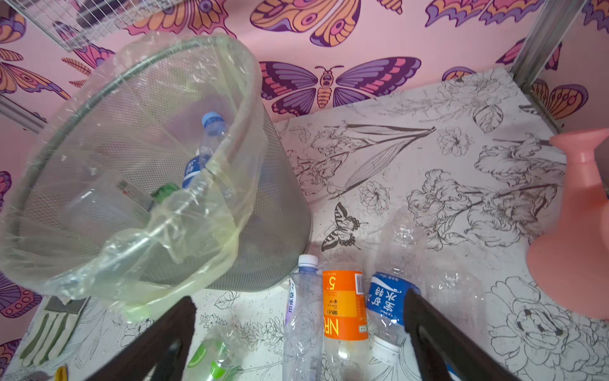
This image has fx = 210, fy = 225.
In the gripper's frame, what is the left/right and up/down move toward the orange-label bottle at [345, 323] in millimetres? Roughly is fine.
Right: 58 mm / down: 176 mm.

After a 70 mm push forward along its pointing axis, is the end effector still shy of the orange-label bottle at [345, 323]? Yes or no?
Yes.

